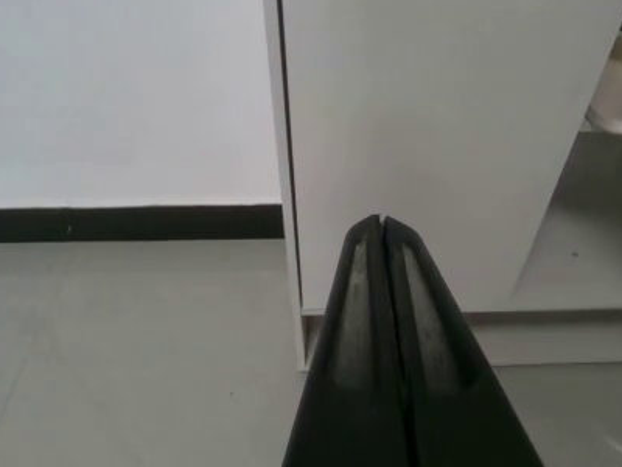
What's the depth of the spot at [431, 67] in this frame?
Roughly 36 cm from the viewpoint.
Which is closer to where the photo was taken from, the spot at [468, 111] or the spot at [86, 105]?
The spot at [468, 111] is in front.
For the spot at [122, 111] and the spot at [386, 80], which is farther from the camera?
The spot at [122, 111].
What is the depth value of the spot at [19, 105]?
Looks like 68 cm.
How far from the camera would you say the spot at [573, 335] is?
That's 66 cm.
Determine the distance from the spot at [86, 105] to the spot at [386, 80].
Roughly 47 cm in a straight line.
